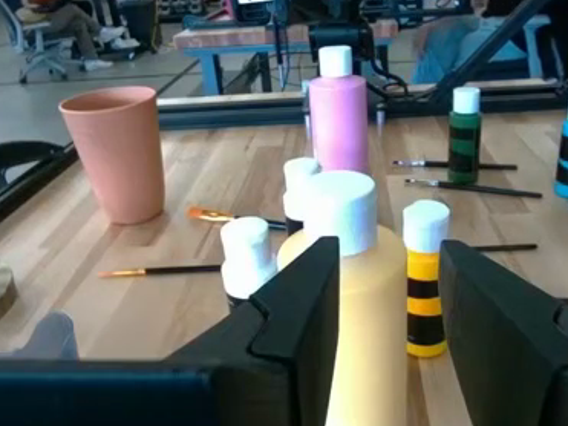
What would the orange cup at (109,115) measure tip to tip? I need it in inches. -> Around 5.3 inches.
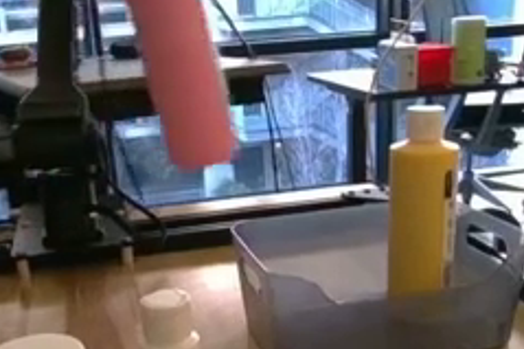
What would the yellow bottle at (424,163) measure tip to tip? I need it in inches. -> Around 5.1 inches.
